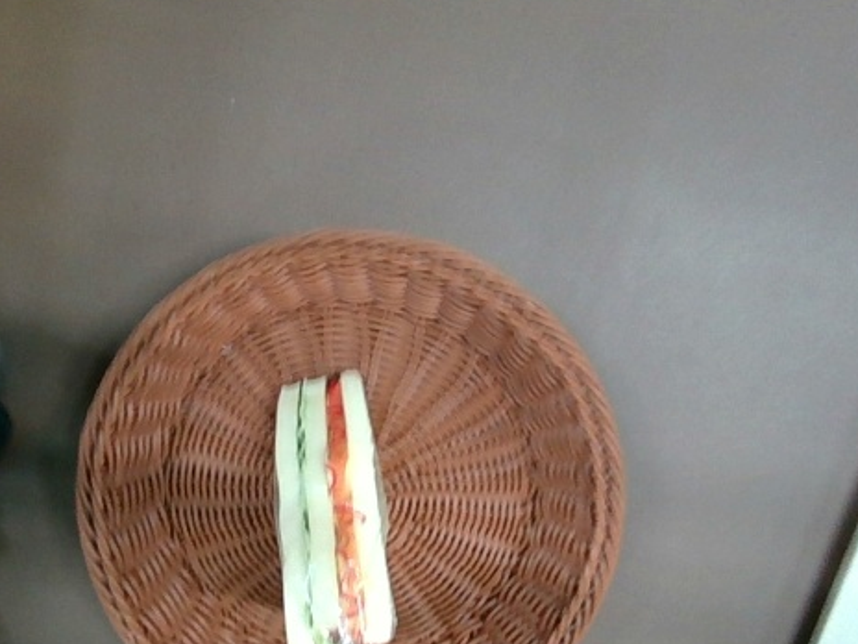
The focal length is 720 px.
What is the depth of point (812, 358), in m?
0.419
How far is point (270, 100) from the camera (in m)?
0.396
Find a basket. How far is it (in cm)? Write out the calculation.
Position in the image: (498, 454)
Endpoints: (78, 494), (622, 494)
Size in the image = 622 - 78 = 544 px
Physical size ~ 29.0 cm
Distance = focal length * physical size / size in the image = 720 * 29.0 / 544 = 38.4 cm
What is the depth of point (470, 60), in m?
0.391
